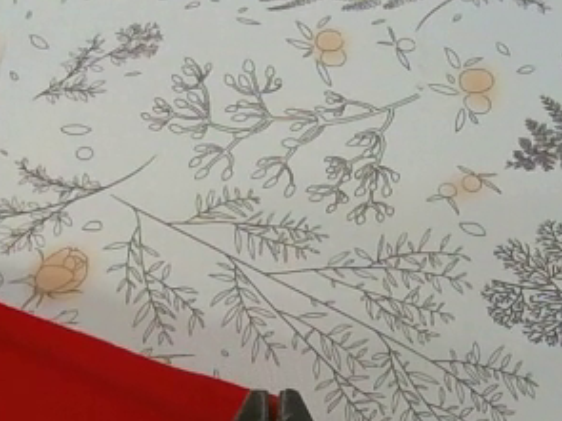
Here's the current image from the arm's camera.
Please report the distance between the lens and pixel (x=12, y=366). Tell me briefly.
The estimated depth of pixel (x=12, y=366) from the camera is 240 mm.
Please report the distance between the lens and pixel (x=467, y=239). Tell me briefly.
The estimated depth of pixel (x=467, y=239) from the camera is 257 mm.
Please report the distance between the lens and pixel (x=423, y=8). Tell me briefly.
The estimated depth of pixel (x=423, y=8) from the camera is 303 mm.
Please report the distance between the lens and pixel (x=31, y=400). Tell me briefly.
The estimated depth of pixel (x=31, y=400) from the camera is 235 mm.
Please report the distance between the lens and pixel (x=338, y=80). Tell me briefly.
The estimated depth of pixel (x=338, y=80) from the camera is 289 mm.
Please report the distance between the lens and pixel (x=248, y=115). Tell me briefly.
The estimated depth of pixel (x=248, y=115) from the camera is 284 mm.
